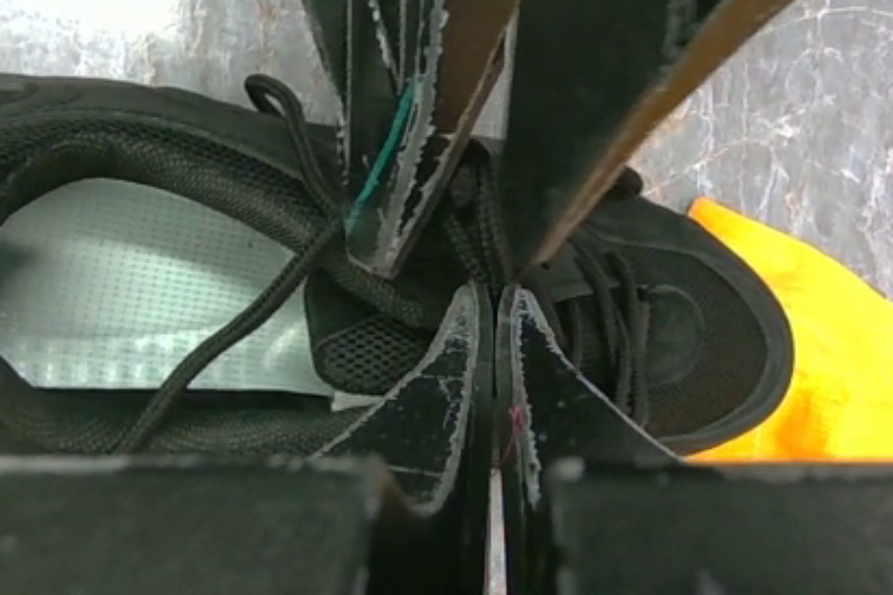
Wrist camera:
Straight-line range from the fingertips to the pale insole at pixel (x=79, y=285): 10.9 centimetres.
